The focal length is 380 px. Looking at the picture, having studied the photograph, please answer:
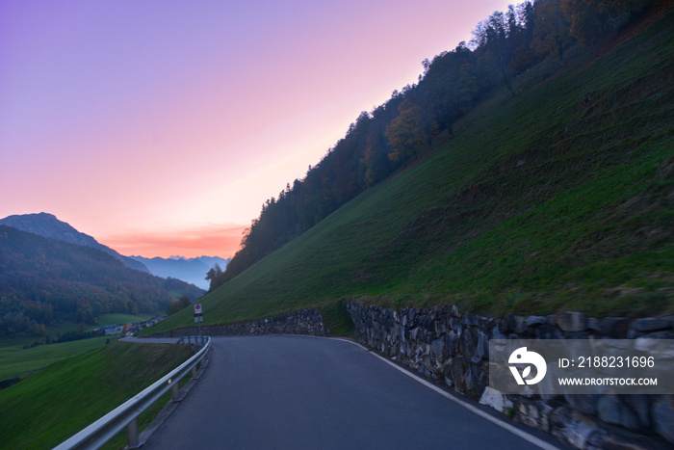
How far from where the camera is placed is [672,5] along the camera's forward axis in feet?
97.2

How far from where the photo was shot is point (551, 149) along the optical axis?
73.7 feet

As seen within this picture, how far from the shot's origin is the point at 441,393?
7379mm

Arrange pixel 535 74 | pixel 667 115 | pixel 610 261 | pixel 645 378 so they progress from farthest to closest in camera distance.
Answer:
1. pixel 535 74
2. pixel 667 115
3. pixel 610 261
4. pixel 645 378

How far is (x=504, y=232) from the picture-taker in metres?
16.2

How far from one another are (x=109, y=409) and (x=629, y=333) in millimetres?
22994

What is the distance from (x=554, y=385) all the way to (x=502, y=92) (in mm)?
64337

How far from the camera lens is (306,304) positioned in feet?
94.6

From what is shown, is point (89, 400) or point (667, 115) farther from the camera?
point (89, 400)

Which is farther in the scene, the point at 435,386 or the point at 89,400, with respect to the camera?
the point at 89,400

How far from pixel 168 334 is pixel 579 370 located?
5878 centimetres

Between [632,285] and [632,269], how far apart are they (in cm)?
107

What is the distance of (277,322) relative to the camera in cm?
3172

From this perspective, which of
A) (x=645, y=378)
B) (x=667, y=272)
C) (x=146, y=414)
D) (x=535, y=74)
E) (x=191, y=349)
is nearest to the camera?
(x=645, y=378)

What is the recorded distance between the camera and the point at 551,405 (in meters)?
5.10

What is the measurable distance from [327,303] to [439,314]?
55.9ft

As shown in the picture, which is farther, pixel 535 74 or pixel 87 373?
pixel 535 74

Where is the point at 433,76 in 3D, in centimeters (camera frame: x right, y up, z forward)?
(1746, 2676, 6838)

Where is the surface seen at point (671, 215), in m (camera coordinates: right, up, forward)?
(6.92, 0.20, 7.83)

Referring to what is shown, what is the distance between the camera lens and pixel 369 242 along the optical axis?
35.1m

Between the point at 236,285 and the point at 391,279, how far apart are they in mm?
43224

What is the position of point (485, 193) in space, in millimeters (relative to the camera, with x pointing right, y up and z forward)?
(9809, 2095, 24984)

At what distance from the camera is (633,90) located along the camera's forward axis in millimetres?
20359
